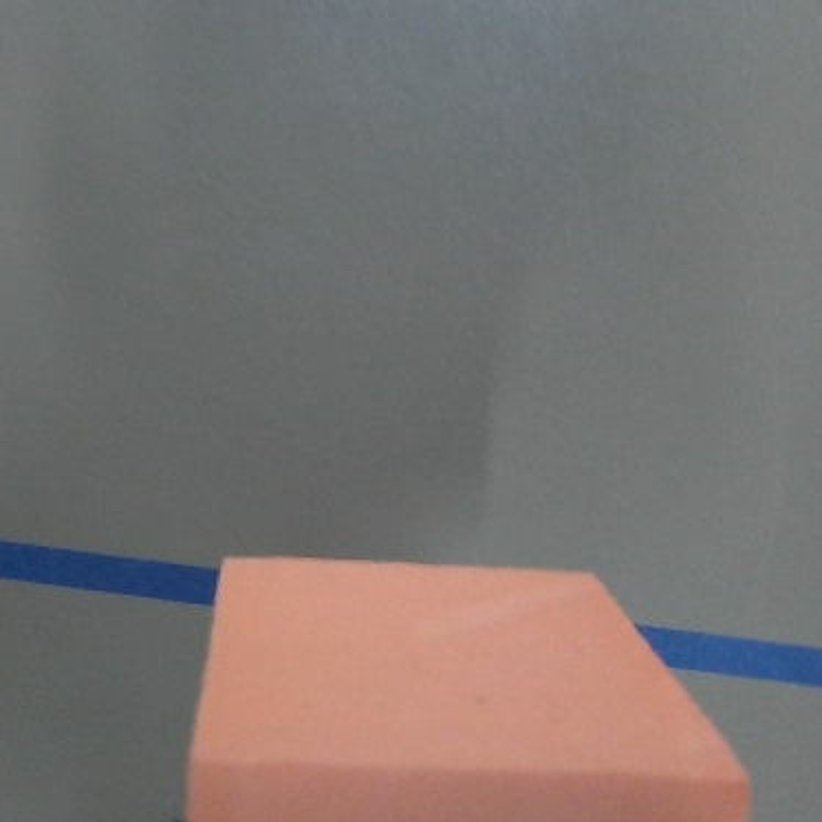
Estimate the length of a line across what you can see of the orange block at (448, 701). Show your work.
Physical size: about 6.4 cm
Opposite edges: (201, 701), (693, 701)
Apparent size = 693 - 201 = 492 px
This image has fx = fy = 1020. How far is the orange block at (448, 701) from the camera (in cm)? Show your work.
Depth = focal length * physical size / apparent size = 1020 * 6.4 / 492 = 13.3 cm
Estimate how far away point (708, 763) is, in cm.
12.2
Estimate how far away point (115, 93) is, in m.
0.27
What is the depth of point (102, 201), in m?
0.27
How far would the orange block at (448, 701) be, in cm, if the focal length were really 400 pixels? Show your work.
Depth = focal length * physical size / apparent size = 400 * 6.4 / 492 = 5.2 cm
